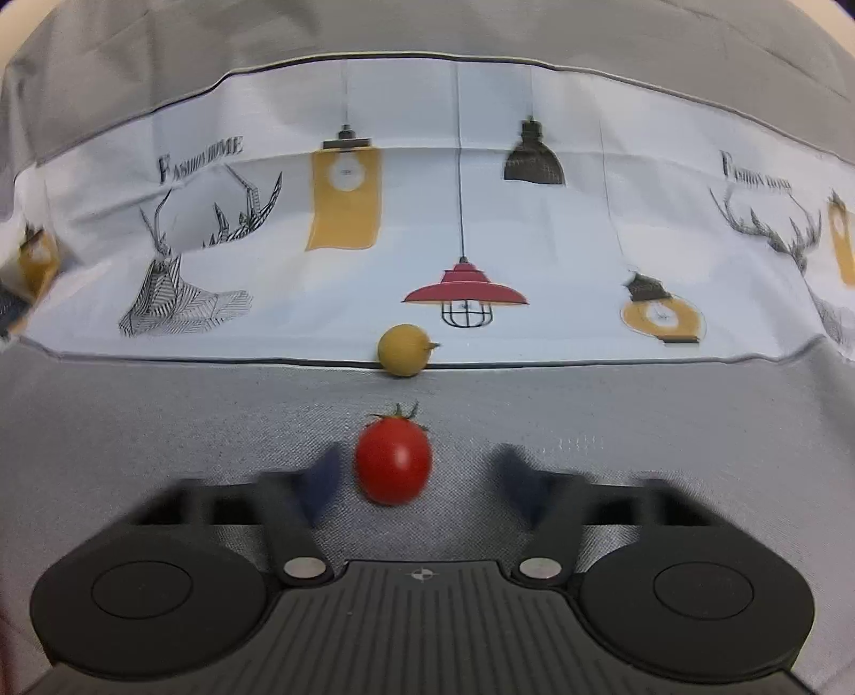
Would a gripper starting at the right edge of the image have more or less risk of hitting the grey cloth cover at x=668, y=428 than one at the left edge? more
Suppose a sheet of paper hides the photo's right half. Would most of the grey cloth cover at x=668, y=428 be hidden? yes
